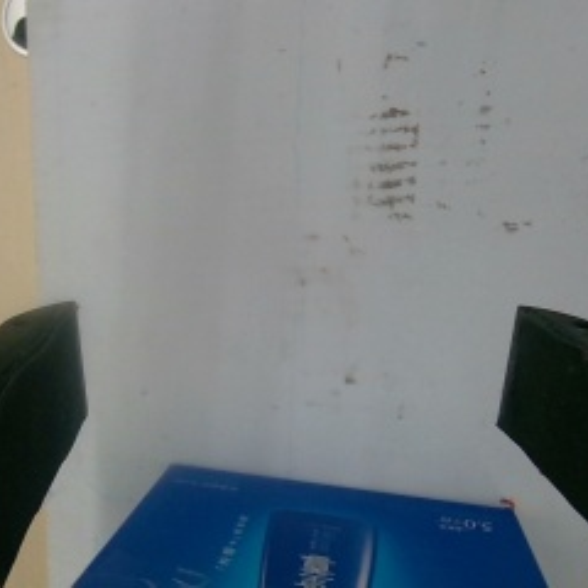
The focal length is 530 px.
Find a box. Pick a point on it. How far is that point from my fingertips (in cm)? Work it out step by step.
Where the fingertips would meet: pixel (283, 329), depth: about 11.4 cm
Box: pixel (221, 530), depth: about 32.8 cm
Ahead = object depth - fingertip depth = 32.8 - 11.4 = 21.4 cm
Right of the fingertips: about -2.0 cm
Down from the fingertips: about 13.8 cm
Distance = sqrt(ahead^2 + right^2 + down^2) = sqrt(21.4^2 + (-2.0)^2 + 13.8^2) = 25.5 cm
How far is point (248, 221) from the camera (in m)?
0.375
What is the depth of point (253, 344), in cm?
38.7
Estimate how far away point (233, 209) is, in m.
0.377
